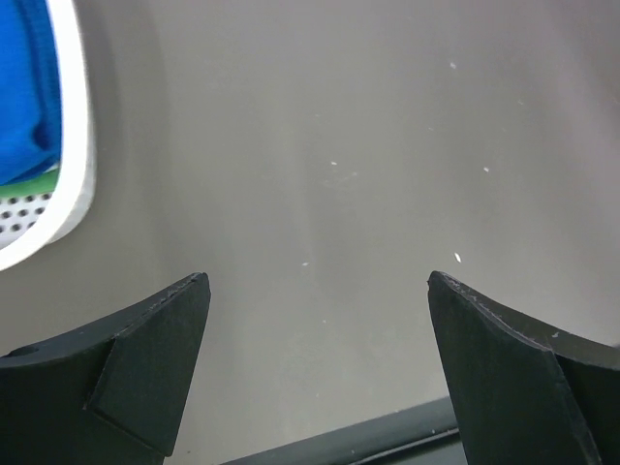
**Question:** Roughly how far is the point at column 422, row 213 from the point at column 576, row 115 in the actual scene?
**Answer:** Approximately 199 mm

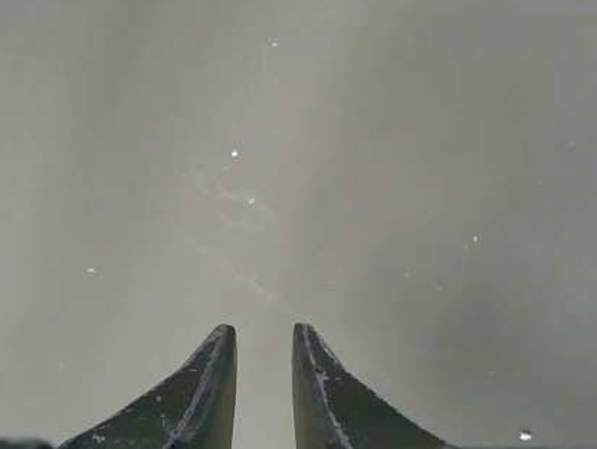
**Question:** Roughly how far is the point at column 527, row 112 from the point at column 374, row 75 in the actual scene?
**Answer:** Approximately 54 mm

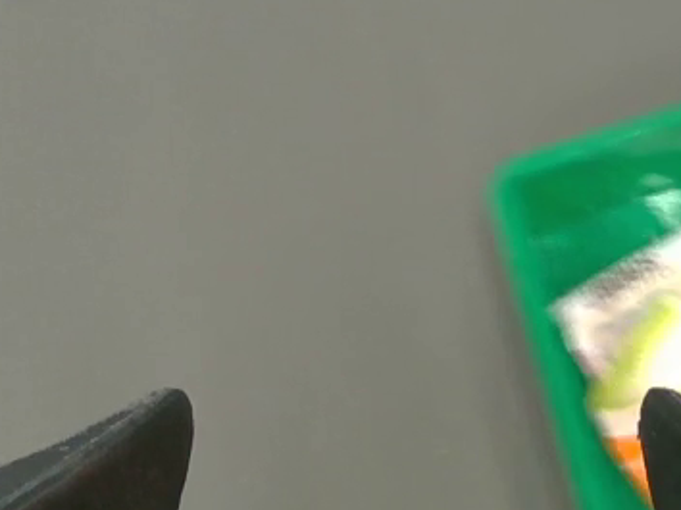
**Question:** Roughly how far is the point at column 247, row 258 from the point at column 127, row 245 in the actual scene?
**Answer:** Approximately 85 mm

